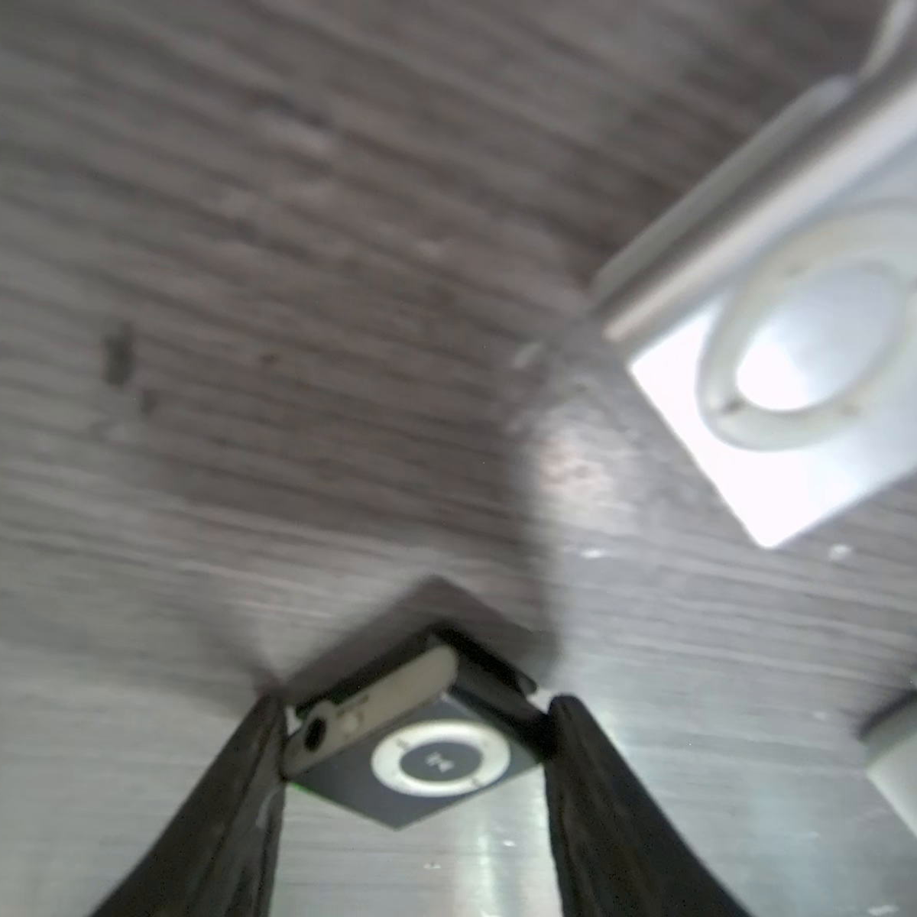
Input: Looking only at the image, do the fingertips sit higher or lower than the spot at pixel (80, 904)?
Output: Higher.
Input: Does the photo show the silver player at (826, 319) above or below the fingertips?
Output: Above.
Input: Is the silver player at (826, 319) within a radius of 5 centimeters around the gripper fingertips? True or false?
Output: False.
